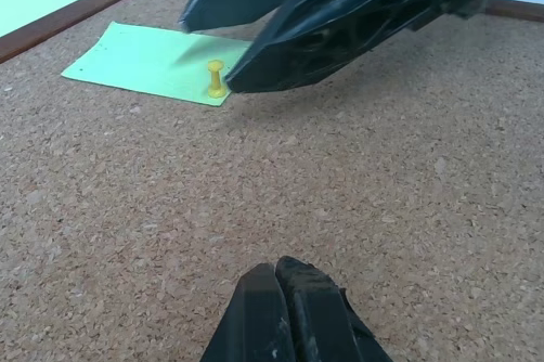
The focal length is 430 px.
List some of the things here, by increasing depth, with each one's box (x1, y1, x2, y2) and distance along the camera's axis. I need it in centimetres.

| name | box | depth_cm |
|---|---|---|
| yellow push pin | [208, 60, 226, 99] | 17.0 |
| green paper note | [62, 23, 250, 106] | 18.6 |

